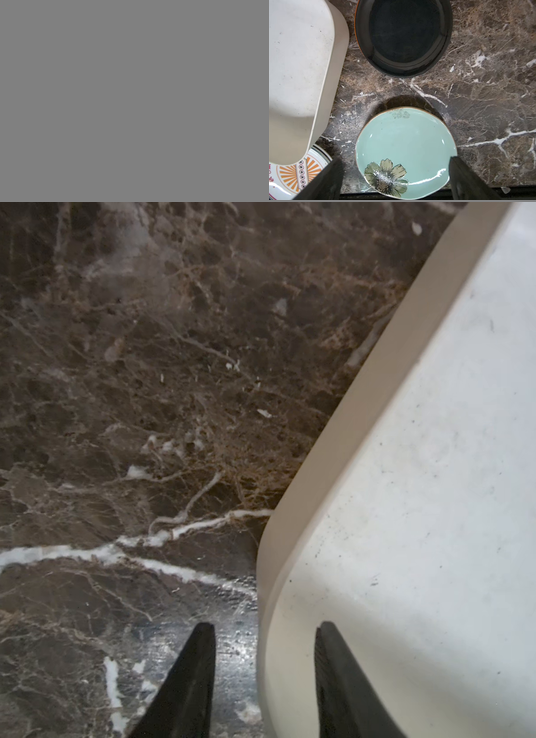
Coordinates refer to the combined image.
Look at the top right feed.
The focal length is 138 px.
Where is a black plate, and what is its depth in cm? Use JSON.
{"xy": [404, 22], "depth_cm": 22.9}
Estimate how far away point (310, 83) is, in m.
0.27
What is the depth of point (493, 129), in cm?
27.0
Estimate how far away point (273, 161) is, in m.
0.22
